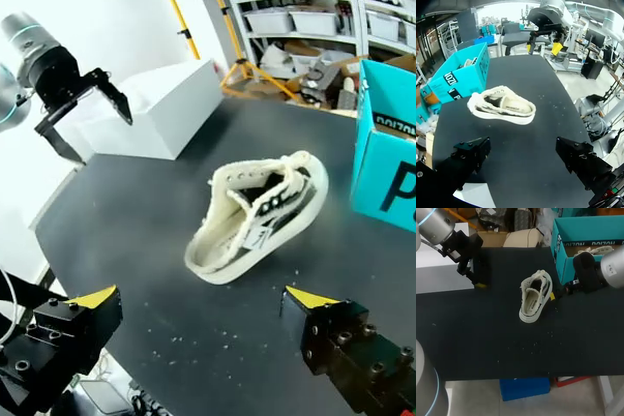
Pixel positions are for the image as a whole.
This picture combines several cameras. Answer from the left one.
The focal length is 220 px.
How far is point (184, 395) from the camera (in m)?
0.224
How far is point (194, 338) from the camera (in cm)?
27.1
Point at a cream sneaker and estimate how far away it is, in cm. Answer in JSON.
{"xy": [260, 215], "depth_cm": 25.4}
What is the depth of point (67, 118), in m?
1.223
